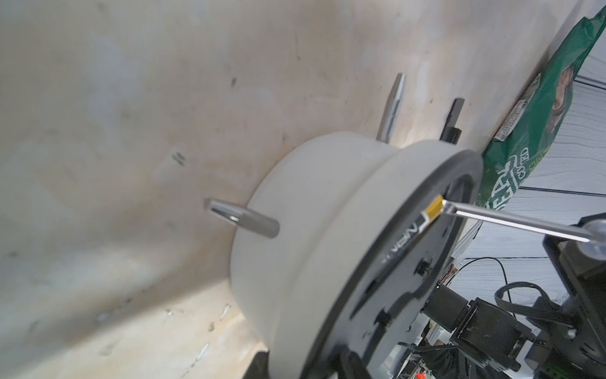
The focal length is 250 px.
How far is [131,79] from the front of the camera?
5.7 centimetres

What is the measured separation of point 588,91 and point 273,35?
2.105 ft

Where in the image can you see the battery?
(416,227)

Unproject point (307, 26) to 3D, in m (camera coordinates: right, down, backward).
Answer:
(0.001, -0.047, -0.083)

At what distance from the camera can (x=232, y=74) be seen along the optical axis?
0.237 ft

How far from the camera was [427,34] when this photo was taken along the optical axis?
131 mm

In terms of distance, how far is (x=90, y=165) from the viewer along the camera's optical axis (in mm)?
57

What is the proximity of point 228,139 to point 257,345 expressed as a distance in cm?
11.7

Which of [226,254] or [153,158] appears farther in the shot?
[226,254]

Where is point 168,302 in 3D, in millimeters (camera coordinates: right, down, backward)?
(-49, 38, -86)

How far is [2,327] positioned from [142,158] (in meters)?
0.050

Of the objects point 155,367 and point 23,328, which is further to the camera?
point 155,367

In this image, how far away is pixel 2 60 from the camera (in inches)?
1.73

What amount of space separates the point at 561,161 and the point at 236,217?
2.255 ft

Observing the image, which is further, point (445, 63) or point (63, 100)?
point (445, 63)

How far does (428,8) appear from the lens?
12.4cm

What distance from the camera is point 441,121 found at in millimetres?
190

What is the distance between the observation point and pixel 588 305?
0.459ft
